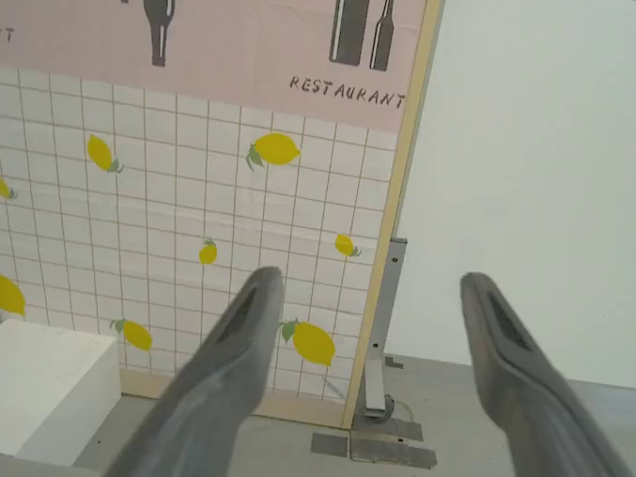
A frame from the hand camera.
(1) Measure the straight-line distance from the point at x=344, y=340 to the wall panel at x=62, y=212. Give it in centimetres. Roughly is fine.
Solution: Around 54 centimetres, point to point.
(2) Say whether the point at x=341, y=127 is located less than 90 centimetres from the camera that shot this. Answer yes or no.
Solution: yes
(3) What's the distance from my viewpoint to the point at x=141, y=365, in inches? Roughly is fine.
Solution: Approximately 37 inches.
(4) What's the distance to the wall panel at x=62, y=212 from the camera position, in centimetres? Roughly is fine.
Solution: About 82 centimetres.
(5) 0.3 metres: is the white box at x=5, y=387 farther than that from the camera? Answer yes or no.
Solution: yes
